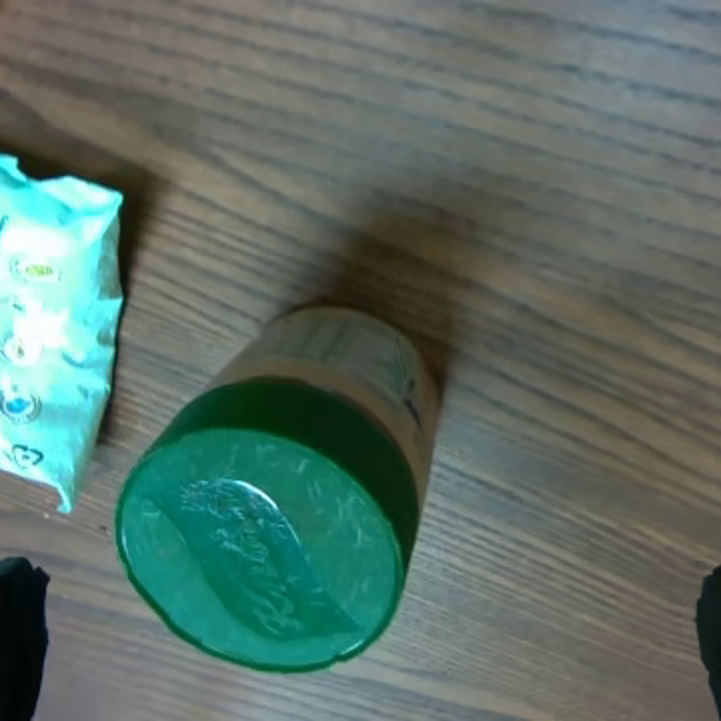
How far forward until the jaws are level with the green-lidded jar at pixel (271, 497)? About 4 cm along the axis.
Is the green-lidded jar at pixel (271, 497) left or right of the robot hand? Pretty sure it's left.
